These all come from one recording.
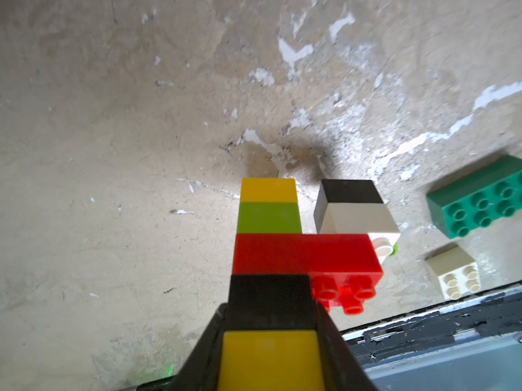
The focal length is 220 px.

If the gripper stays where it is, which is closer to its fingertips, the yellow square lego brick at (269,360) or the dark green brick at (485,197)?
The yellow square lego brick

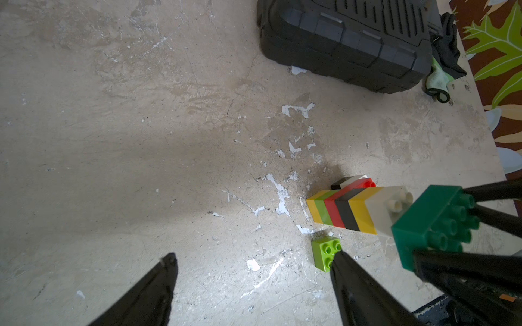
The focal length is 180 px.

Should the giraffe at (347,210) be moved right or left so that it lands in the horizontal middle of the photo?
Left

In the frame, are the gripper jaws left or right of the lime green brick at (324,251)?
Left

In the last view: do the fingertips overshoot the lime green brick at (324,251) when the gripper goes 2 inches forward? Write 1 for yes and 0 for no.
0

